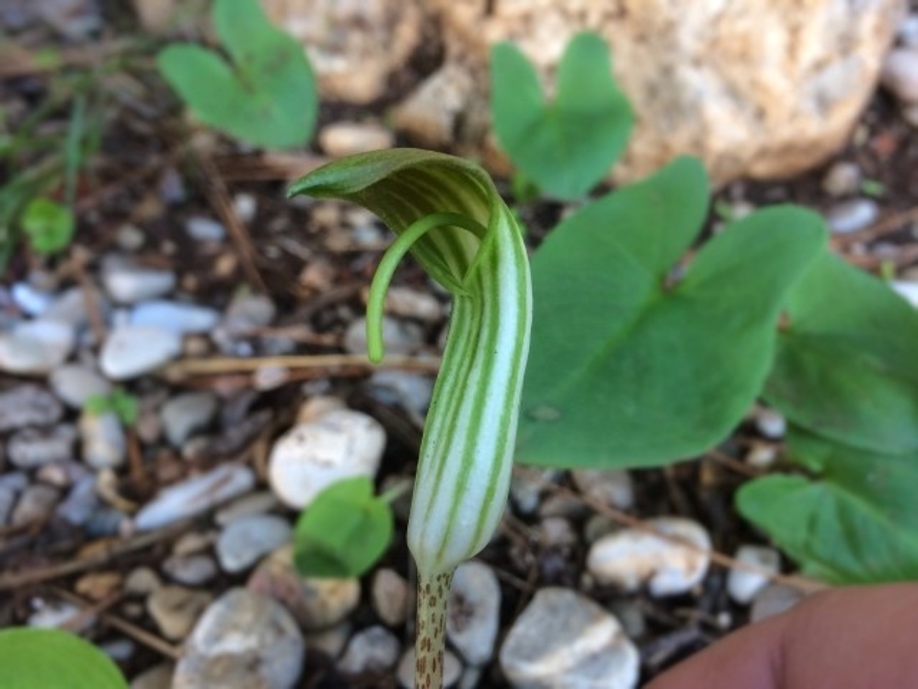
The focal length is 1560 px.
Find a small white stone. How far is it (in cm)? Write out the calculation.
Position in the image: (653, 557)
Edges: (587, 563), (709, 551)
Span in pixels = sqrt((709 - 587)**2 + (563 - 551)**2) = 123 px
Real span ~ 2.9 cm
Depth = focal length * real span / span in pixels = 1560 * 2.9 / 123 = 36.8 cm
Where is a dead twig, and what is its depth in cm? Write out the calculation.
Position in the image: (231, 220)
Edges: (200, 154), (263, 292)
Span in pixels = sqrt((263 - 200)**2 + (292 - 154)**2) = 152 px
Real span ~ 4.5 cm
Depth = focal length * real span / span in pixels = 1560 * 4.5 / 152 = 46.2 cm
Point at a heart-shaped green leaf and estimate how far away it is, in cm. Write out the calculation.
Position in the image: (654, 329)
Edges: (537, 464), (769, 208)
Span in pixels = sqrt((769 - 537)**2 + (464 - 208)**2) = 345 px
Real span ~ 7.9 cm
Depth = focal length * real span / span in pixels = 1560 * 7.9 / 345 = 35.7 cm
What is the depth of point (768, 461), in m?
0.403
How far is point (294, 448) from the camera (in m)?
0.381
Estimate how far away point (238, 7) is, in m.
0.471
